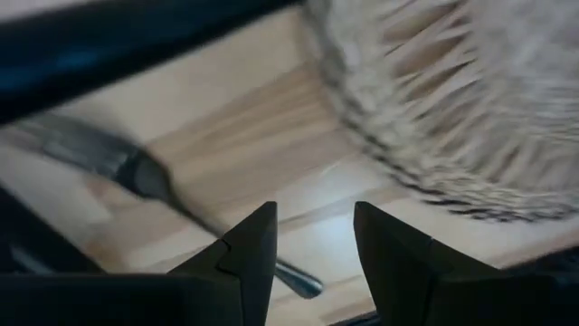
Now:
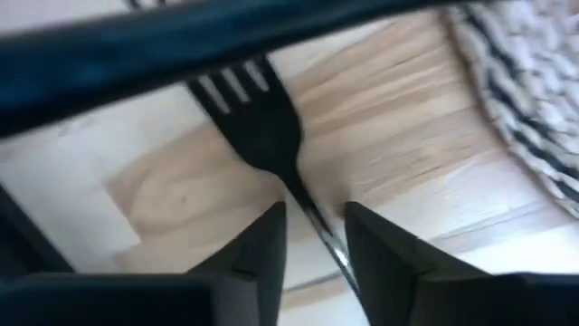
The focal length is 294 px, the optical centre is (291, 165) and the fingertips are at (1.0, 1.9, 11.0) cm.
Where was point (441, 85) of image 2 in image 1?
[318, 115]
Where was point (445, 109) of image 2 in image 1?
[321, 130]
